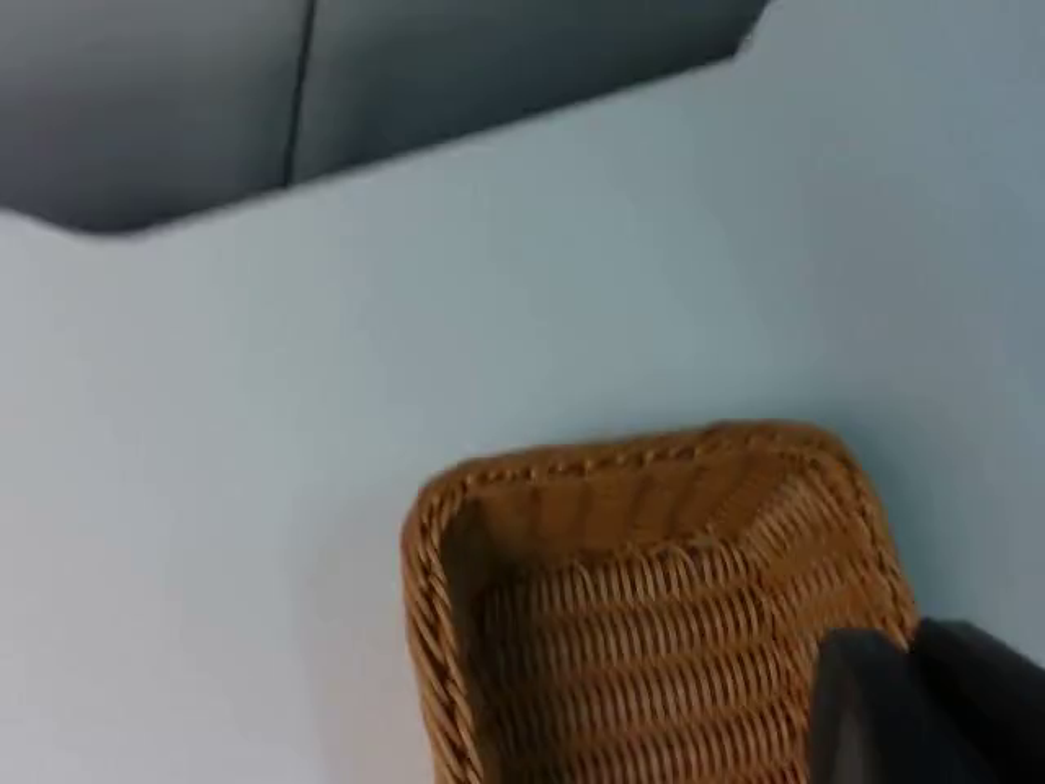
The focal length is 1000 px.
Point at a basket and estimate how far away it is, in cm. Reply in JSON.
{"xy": [436, 652], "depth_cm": 34.3}
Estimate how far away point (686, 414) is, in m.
0.457
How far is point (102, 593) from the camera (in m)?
0.363
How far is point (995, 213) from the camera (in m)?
0.550
